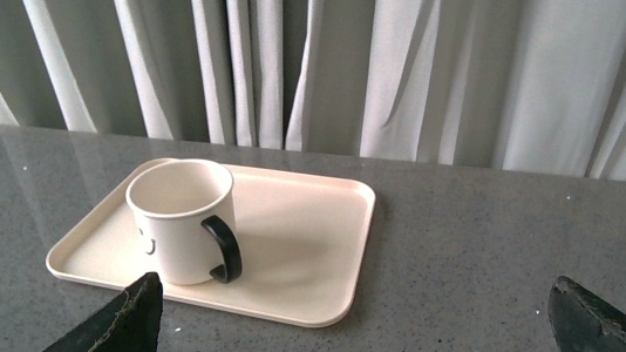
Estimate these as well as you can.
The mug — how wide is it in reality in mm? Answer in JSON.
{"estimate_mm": 81}
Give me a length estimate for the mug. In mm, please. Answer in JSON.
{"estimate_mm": 119}
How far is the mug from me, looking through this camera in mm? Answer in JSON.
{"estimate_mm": 455}
